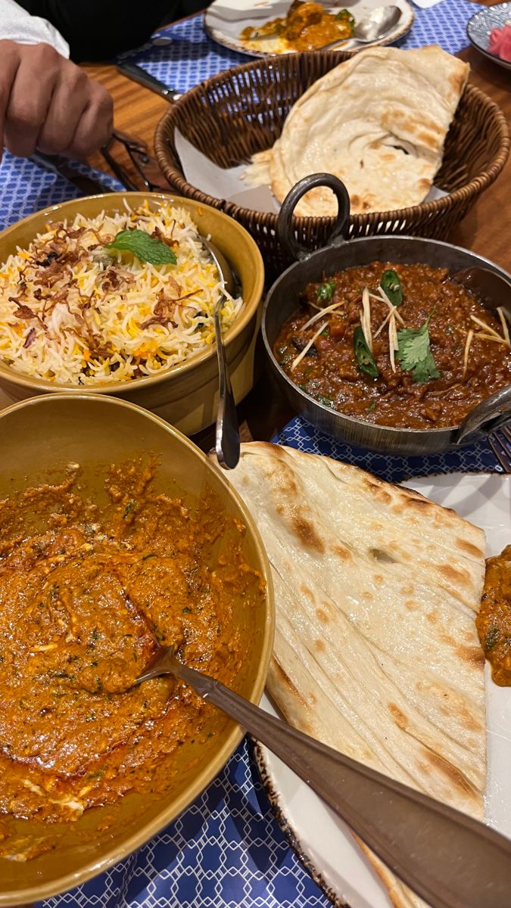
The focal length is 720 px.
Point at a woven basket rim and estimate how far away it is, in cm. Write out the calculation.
Pixel: (310, 219)
Edges: (157, 154), (498, 173)
Size in the image = sqrt((498 - 157)**2 + (173 - 154)**2) = 342 px
Actual size ~ 22.2 cm
Distance from the camera = focal length * actual size / size in the image = 720 * 22.2 / 342 = 46.7 cm
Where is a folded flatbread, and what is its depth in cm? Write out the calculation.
Pixel: (369, 130)
Edges: (274, 191), (468, 66)
Size in the image = sqrt((468 - 274)**2 + (191 - 66)**2) = 231 px
Actual size ~ 17.8 cm
Distance from the camera = focal length * actual size / size in the image = 720 * 17.8 / 231 = 55.5 cm
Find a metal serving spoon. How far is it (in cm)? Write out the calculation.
Pixel: (226, 390)
Edges: (208, 240), (229, 468)
Size in the image = sqrt((229 - 208)**2 + (468 - 240)**2) = 229 px
Actual size ~ 11.2 cm
Distance from the camera = focal length * actual size / size in the image = 720 * 11.2 / 229 = 35.2 cm
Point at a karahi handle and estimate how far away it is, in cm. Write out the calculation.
Pixel: (294, 201)
Edges: (285, 251), (338, 178)
Size in the image = sqrt((338 - 285)**2 + (251 - 178)**2) = 90 px
Actual size ~ 5.5 cm
Distance from the camera = focal length * actual size / size in the image = 720 * 5.5 / 90 = 44.0 cm
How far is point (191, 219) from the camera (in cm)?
45.9
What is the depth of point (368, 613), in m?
0.35
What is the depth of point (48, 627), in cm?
32.1
